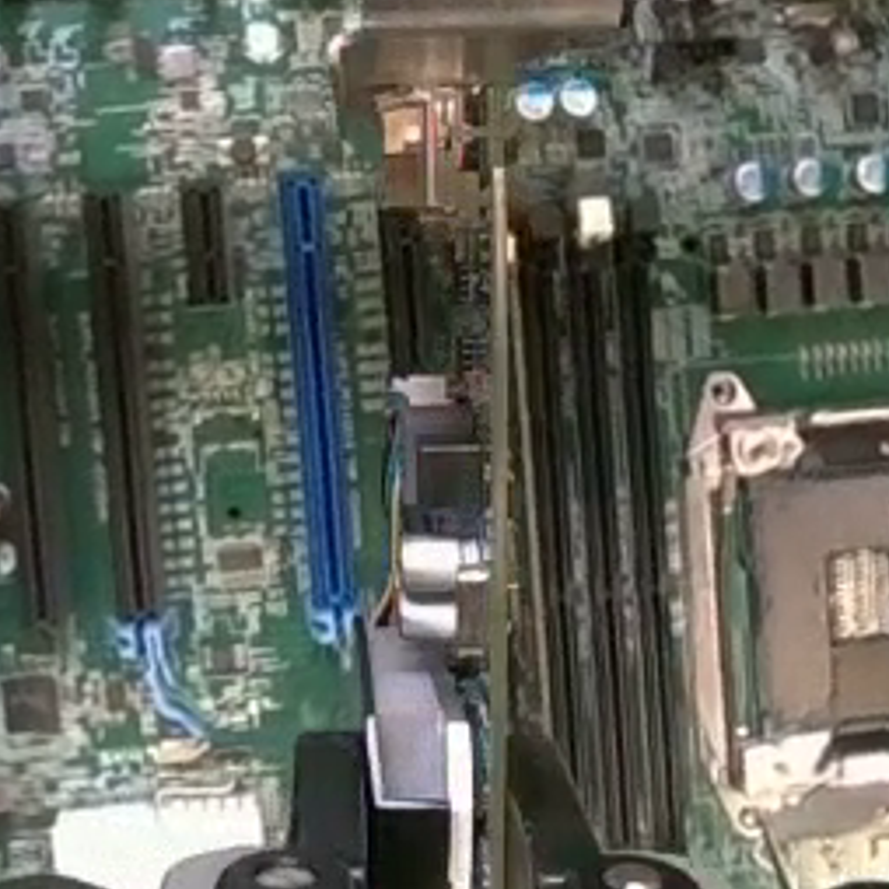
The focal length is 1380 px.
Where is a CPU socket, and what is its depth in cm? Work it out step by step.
Pixel: (859, 537)
Edges: (848, 412), (874, 782)
Span in pixels = √((874 - 848)² + (782 - 412)²) = 371 px
True span ≈ 8.0 cm
Depth = focal length · true span / span in pixels = 1380 · 8.0 / 371 = 29.8 cm
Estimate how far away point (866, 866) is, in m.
0.303
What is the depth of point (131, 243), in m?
0.292
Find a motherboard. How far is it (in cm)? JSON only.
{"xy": [810, 222], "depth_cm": 29.7}
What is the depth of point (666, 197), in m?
0.296
